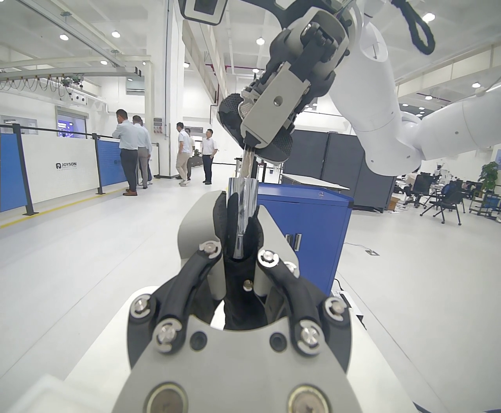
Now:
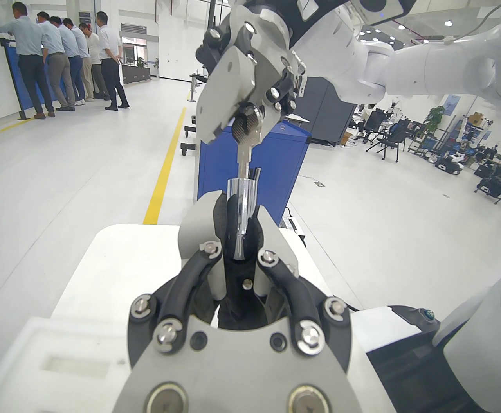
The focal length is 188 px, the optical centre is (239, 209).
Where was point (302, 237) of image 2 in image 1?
[360, 317]
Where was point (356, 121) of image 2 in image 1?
[401, 186]
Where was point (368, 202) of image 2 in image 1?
[437, 272]
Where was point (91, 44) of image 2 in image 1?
[160, 140]
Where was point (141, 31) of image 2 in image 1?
[199, 130]
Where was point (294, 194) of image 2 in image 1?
[344, 264]
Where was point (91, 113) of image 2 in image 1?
[156, 190]
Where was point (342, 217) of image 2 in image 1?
[408, 293]
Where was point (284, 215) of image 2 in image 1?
[334, 288]
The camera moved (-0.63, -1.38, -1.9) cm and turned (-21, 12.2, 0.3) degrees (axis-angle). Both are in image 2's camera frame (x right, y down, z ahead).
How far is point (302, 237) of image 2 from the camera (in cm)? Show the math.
Same point in image 1: (360, 317)
Lens distortion: too large to triangulate
Estimated depth ≈ 150.8 cm
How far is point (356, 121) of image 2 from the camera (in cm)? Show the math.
Same point in image 1: (401, 186)
Lens distortion: too large to triangulate
Estimated depth ≈ 517.8 cm
